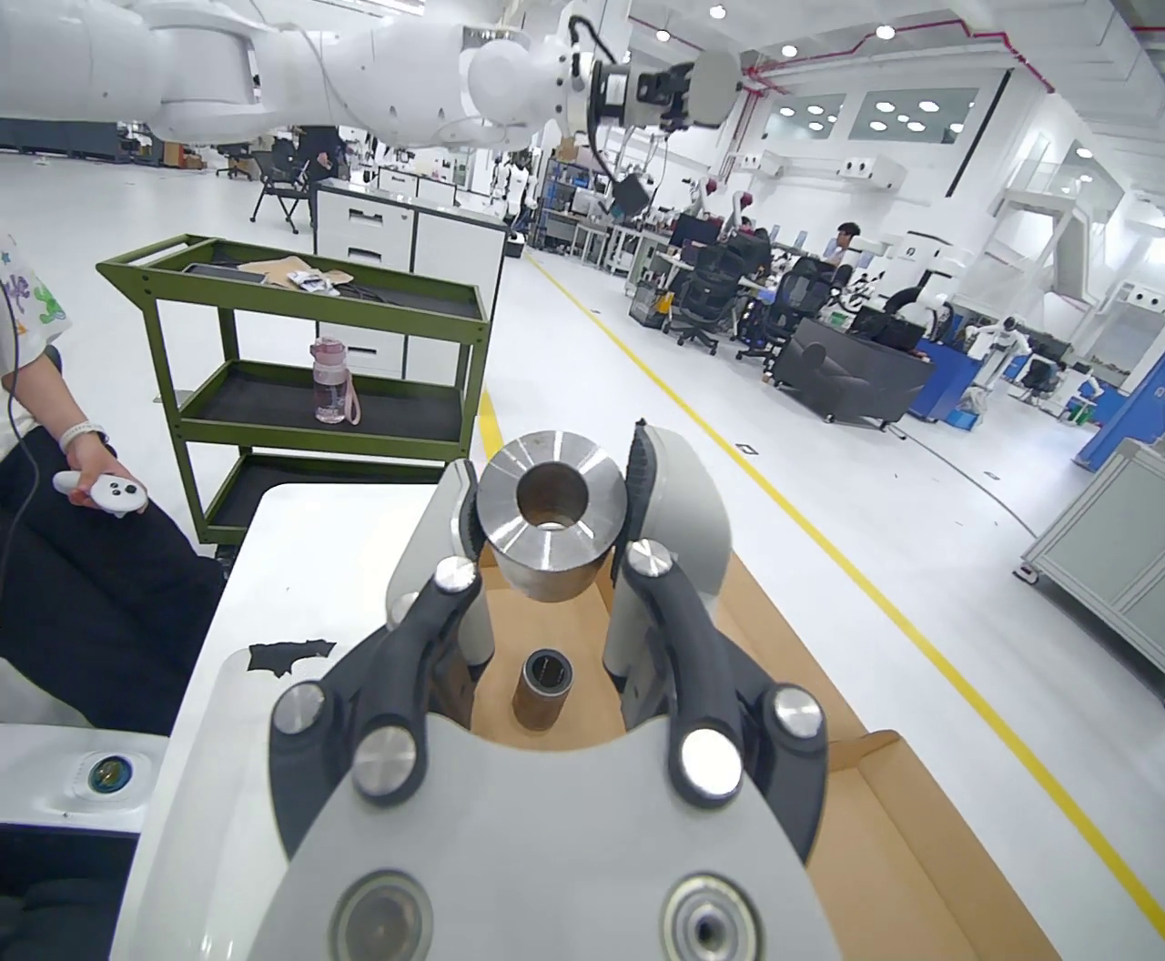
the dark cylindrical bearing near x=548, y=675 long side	8.3 centimetres
